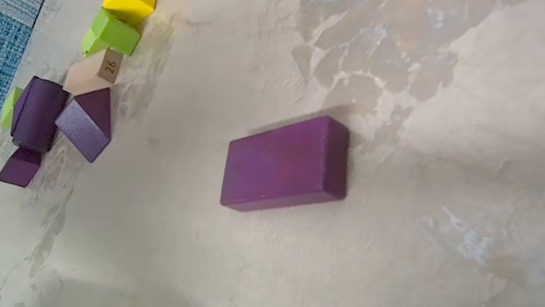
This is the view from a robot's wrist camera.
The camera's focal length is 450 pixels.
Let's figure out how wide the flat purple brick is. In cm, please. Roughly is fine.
3 cm.
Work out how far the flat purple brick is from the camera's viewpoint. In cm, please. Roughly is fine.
18 cm.
